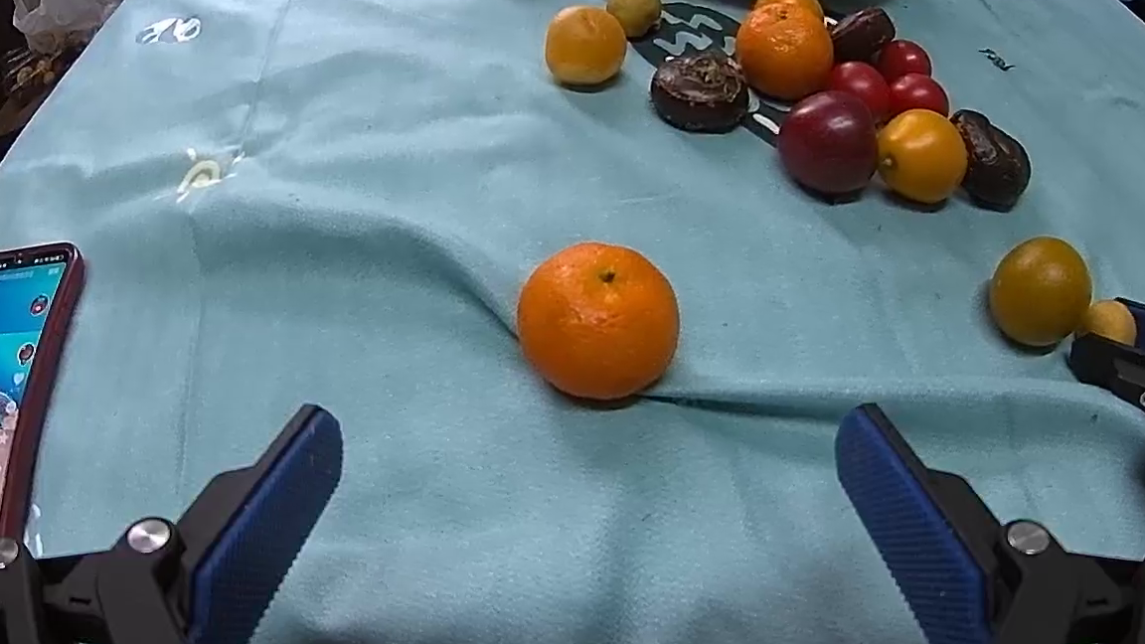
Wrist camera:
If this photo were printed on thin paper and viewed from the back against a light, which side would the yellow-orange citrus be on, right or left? left
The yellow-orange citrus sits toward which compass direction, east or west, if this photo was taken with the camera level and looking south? west
